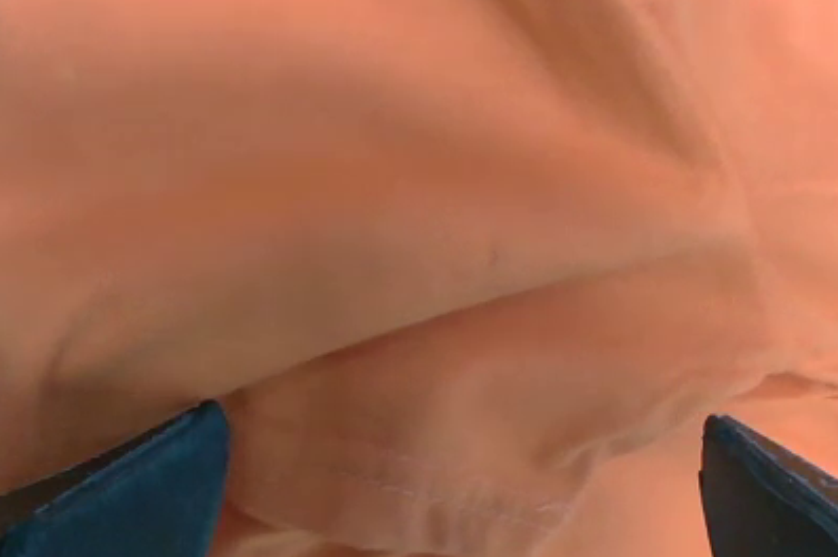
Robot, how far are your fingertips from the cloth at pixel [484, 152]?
About 5.1 cm.
